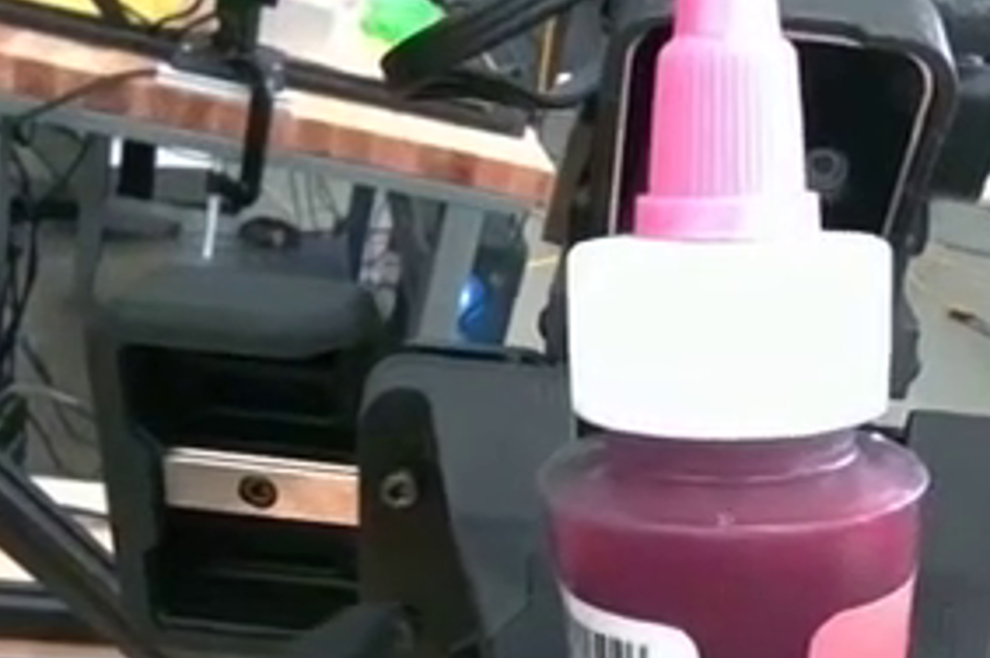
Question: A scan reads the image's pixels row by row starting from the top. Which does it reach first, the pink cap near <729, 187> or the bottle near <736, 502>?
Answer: the pink cap

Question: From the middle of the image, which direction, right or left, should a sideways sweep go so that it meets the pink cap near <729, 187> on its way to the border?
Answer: right

